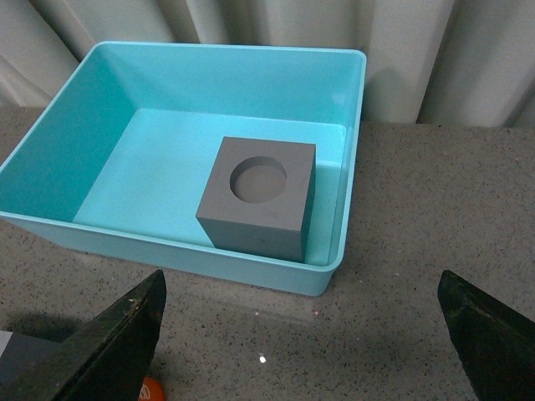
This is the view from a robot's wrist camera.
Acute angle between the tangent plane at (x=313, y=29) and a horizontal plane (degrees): 90 degrees
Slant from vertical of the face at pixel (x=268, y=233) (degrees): 2 degrees
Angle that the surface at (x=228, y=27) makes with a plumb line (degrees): 1 degree
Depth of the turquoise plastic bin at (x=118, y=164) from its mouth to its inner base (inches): 3.9 inches
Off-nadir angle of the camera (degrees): 33 degrees
